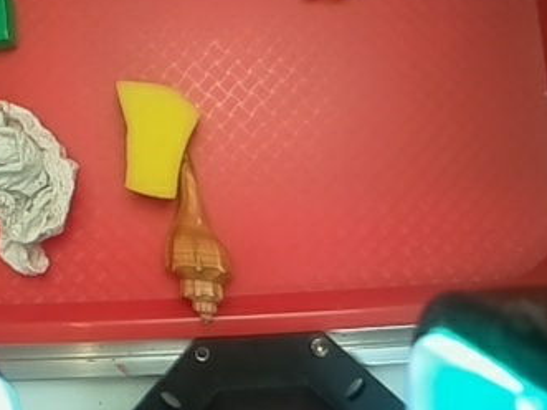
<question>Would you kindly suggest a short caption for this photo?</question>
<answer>A few small items resting on red, seen from a robot's gripper.</answer>
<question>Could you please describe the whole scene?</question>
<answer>A red tray holds a yellow block-like piece, a brown spiral shell-shaped object and a crumpled whitish bundle at the left edge. A bit of something green shows in the top left corner. Black gripper parts and a bright teal area appear along the bottom.</answer>
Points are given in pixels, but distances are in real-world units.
<question>What is the Euclidean distance between the point at (154, 58) and the point at (22, 258)? Roughly is fine.</question>
<answer>roughly 13 cm</answer>
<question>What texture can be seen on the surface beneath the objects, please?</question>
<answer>It has an embossed, woven-looking crosshatch texture.</answer>
<question>Tell me the distance between the tray at (427, 192) and the point at (220, 205). Roughly is fine.</question>
<answer>roughly 12 cm</answer>
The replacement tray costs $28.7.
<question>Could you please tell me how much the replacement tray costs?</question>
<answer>It costs $28.7.</answer>
<question>How much is the distance from the point at (154, 268) to the point at (88, 40)? Roughly is fine.</question>
<answer>roughly 14 cm</answer>
